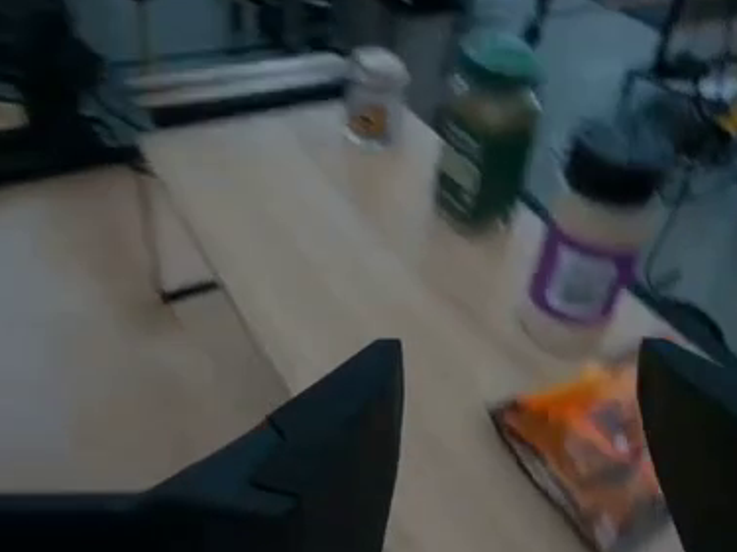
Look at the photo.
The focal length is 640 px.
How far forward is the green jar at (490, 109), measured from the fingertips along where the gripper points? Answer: 10.0 in
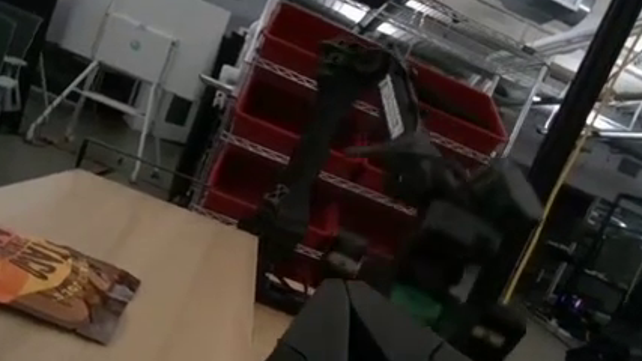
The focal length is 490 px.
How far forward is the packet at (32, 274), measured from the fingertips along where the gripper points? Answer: 4.6 in
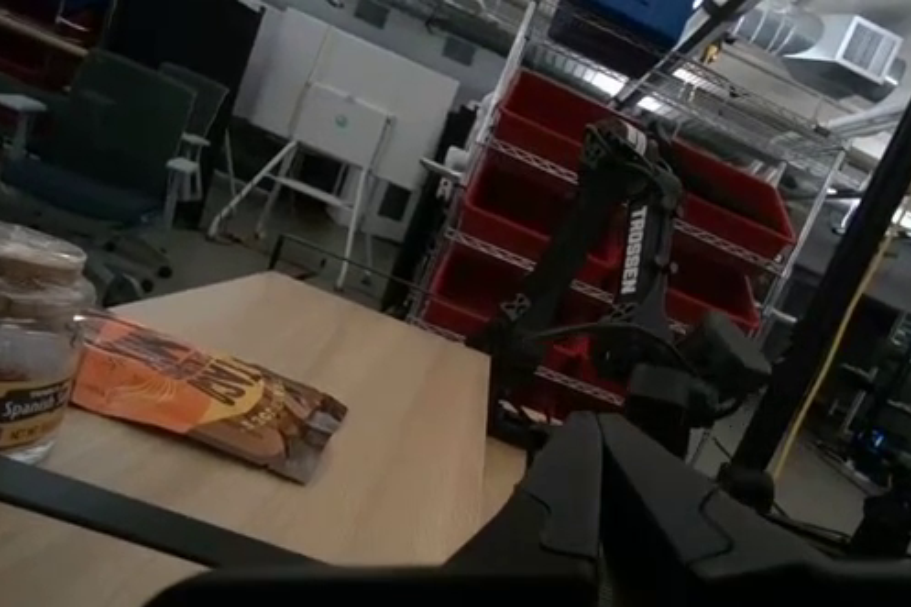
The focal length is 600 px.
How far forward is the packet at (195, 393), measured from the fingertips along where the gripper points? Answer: 4.5 in
